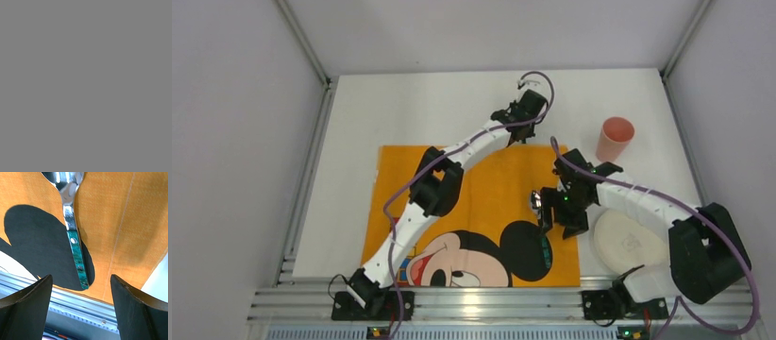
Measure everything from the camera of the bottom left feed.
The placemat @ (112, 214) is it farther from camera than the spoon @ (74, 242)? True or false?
false
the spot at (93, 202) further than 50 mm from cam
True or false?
true
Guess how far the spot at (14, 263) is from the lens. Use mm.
251
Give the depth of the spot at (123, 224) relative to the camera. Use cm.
12.5
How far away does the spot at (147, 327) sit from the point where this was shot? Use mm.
64
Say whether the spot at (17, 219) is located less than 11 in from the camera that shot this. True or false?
true
